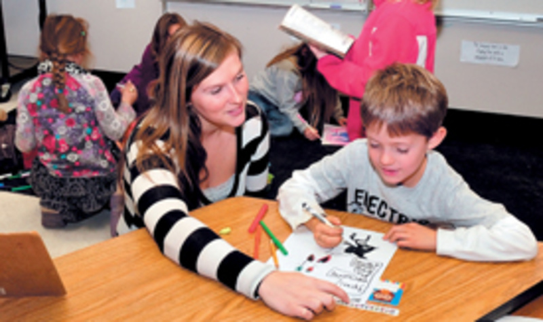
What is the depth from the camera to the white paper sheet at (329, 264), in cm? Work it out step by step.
Edge pixels: (287, 237), (379, 279)
Actual size across the line of sight: about 21.1 cm
Size in the image = sqrt((379 - 287)^2 + (279 - 237)^2) = 101 px
Focal length: about 550 px
Distance from the camera = focal length * actual size / size in the image = 550 * 21.1 / 101 = 114.9 cm
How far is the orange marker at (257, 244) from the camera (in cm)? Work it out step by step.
Edge pixels: (258, 225), (256, 259)
Actual size across the line of sight: about 7.3 cm
Size in the image = sqrt((258 - 256)^2 + (259 - 225)^2) = 34 px
Distance from the camera = focal length * actual size / size in the image = 550 * 7.3 / 34 = 118.1 cm
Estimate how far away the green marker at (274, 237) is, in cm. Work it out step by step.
Edge pixels: (260, 220), (286, 255)
Actual size across the line of sight: about 9.5 cm
Size in the image = sqrt((286 - 260)^2 + (255 - 220)^2) = 44 px
Distance from the camera = focal length * actual size / size in the image = 550 * 9.5 / 44 = 118.8 cm
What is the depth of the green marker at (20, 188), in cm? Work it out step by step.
Edge pixels: (11, 189), (31, 187)
Actual size across the line of sight: about 10.5 cm
Size in the image = sqrt((31 - 11)^2 + (189 - 187)^2) = 20 px
Distance from the camera = focal length * actual size / size in the image = 550 * 10.5 / 20 = 288.8 cm
